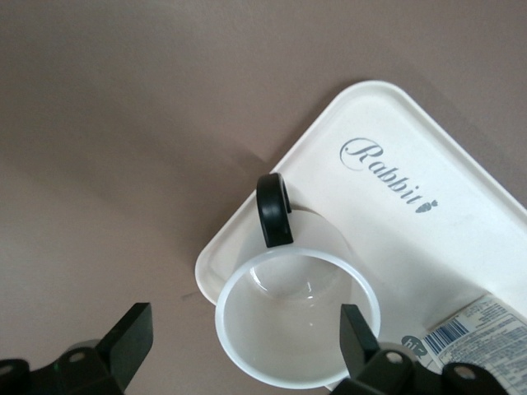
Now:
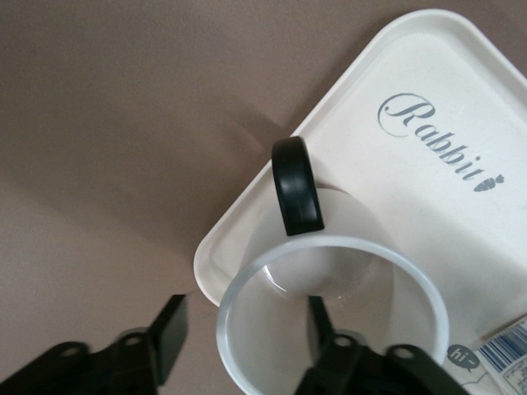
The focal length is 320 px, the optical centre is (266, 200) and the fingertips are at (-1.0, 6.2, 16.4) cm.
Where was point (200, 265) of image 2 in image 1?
[200, 270]
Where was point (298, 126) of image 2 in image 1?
[279, 161]
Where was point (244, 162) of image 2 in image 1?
[237, 188]
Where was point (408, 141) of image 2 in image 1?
[364, 173]
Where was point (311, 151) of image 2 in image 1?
[288, 181]
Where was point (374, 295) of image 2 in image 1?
[338, 295]
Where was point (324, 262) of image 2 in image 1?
[299, 268]
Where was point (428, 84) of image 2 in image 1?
[377, 132]
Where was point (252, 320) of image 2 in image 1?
[242, 313]
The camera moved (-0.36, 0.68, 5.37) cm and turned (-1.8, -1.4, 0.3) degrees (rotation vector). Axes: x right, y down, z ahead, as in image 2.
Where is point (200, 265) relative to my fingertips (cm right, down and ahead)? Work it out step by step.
In image 1: (200, 270)
Lens distortion: small
Corrected for the turn = (200, 270) rotated by (1.8, 1.4, -0.3) degrees = (209, 260)
Shift in x = 209 - 200 = 9 px, too small to triangulate
Estimated depth ≈ 21.6 cm
Right of the camera = (x - centre x) * depth / focal length = (200 - 266) * 21.6 / 320 = -4.5 cm
Down from the camera = (y - centre y) * depth / focal length = (265 - 200) * 21.6 / 320 = 4.4 cm
Offset = (right, down, depth) - fingertips = (-4.5, 4.4, 21.6) - (-1.0, 6.2, 16.4) = (-3.5, -1.8, 5.2) cm
Between the fingers? no
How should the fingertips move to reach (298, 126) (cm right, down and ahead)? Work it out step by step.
In image 1: (279, 161)
Lens distortion: small
Corrected for the turn = (279, 161) rotated by (1.8, 1.4, -0.3) degrees = (287, 151)
Shift in y = 151 - 126 = 25 px
Pixels from centre = 151 - 200 = -49 px
Depth = (focal length * move down - pixels from centre * move ahead) / shift = (320 * 0.68 - (-49) * 5.37) / 25 = (217.6 - (-263.13)) / 25 = 480.73 / 25 = 19.2 cm
Right of the camera = (x - centre x) * depth / focal length = (298 - 266) * 19.2 / 320 = 1.9 cm
Down from the camera = (y - centre y) * depth / focal length = (126 - 200) * 19.2 / 320 = -4.4 cm
Offset = (right, down, depth) - fingertips = (1.9, -4.4, 19.2) - (-1.0, 6.2, 16.4) = (2.9, -10.6, 2.8) cm
Between the fingers? no
